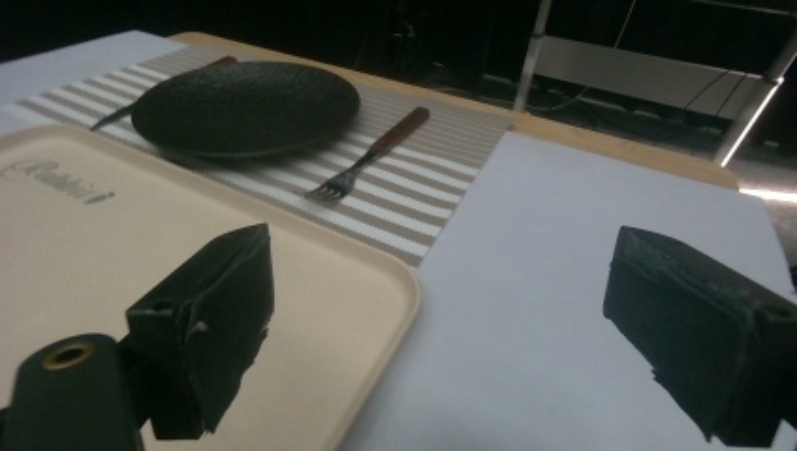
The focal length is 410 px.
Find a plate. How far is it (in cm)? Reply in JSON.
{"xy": [256, 108], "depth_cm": 41.7}
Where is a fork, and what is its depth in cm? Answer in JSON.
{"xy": [335, 188], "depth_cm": 32.8}
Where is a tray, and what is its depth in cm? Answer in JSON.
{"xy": [109, 213], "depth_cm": 29.0}
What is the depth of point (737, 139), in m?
1.38
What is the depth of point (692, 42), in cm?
158.9
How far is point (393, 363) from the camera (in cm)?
21.6
